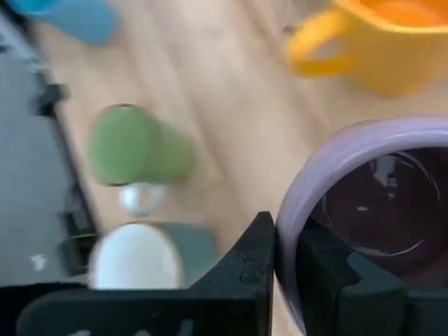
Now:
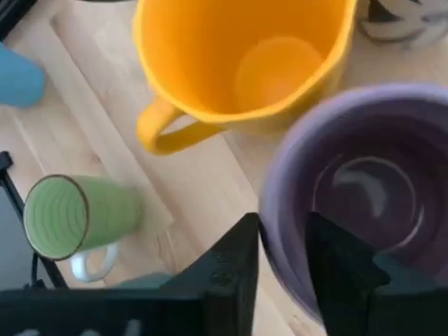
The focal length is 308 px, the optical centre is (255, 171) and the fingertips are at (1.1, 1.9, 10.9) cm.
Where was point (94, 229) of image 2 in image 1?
[153, 164]
